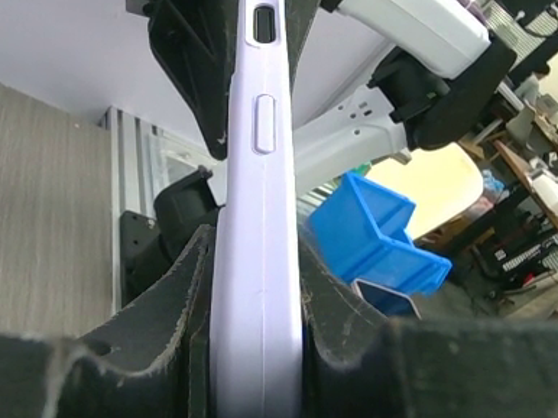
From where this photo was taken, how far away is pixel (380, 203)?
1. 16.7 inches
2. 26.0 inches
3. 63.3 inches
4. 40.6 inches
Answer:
4.
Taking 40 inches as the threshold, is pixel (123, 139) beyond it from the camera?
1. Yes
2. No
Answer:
2.
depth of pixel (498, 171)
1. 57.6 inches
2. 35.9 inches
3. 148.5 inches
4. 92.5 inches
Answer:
3.
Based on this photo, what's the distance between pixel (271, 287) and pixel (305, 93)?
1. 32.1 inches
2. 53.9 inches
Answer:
1.
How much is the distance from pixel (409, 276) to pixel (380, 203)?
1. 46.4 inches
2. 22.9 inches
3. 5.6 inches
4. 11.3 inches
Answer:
3.
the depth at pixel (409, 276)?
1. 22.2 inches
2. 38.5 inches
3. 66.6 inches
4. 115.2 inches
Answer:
2.
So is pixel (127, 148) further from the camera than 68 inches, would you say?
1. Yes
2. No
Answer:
2.
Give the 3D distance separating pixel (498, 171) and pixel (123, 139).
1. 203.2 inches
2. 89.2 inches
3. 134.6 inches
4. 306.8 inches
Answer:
3.
